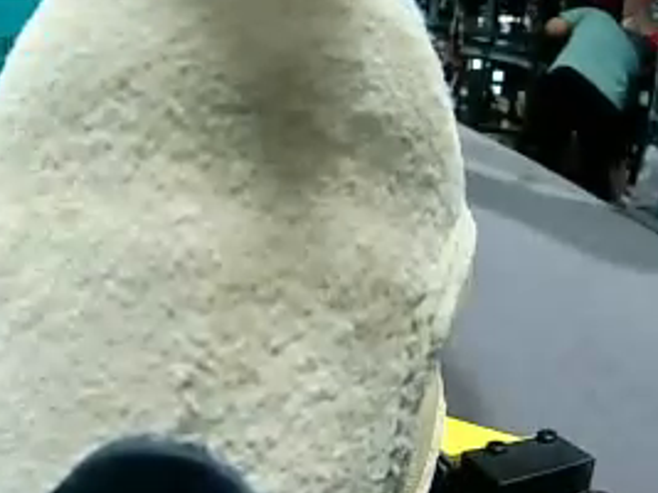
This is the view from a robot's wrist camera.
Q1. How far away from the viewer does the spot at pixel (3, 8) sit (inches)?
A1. 17in

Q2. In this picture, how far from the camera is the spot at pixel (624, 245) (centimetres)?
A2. 37cm

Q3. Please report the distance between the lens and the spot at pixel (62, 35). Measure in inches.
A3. 2in

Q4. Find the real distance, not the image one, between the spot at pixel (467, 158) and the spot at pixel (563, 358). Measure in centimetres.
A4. 37cm

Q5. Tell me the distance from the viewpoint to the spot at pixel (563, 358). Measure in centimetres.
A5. 21cm

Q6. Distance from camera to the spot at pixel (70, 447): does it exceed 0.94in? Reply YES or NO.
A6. YES

